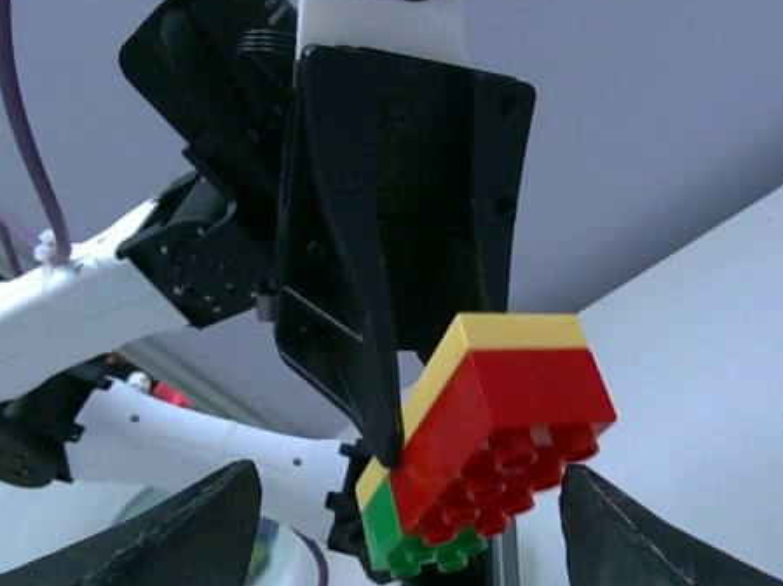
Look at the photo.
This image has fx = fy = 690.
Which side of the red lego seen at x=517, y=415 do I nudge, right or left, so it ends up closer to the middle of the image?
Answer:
Right
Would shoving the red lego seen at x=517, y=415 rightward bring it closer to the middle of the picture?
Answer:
No
